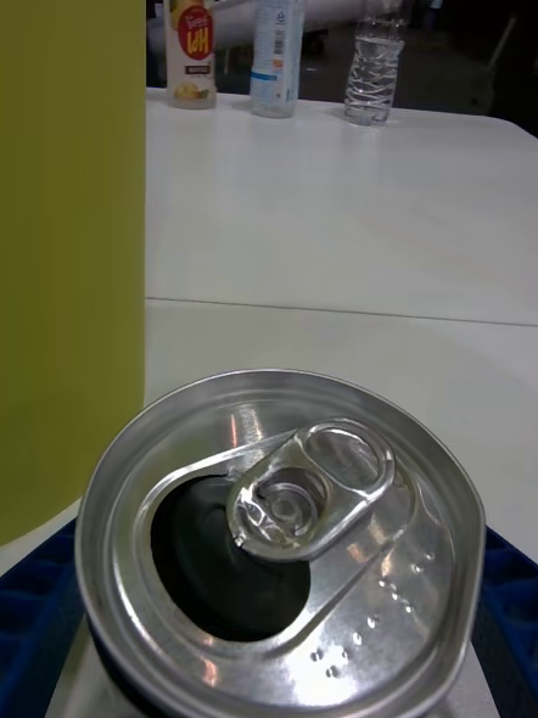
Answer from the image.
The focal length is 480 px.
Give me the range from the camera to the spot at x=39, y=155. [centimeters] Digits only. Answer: 11.2
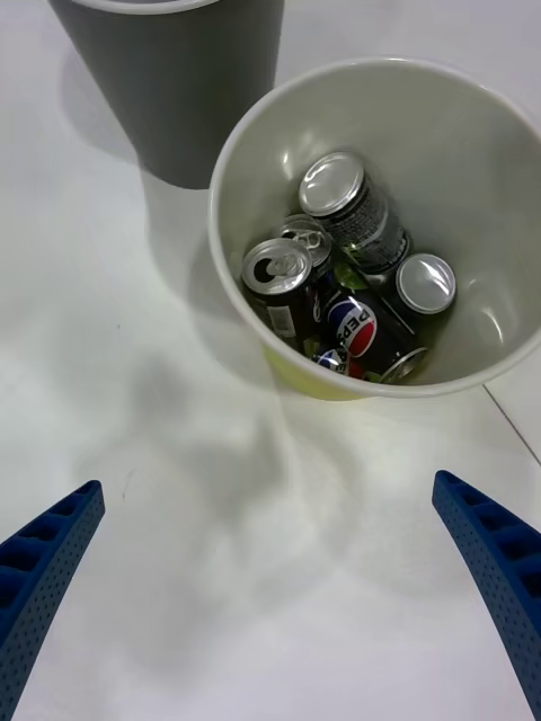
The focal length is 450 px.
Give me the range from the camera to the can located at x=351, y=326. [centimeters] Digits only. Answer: 34.9
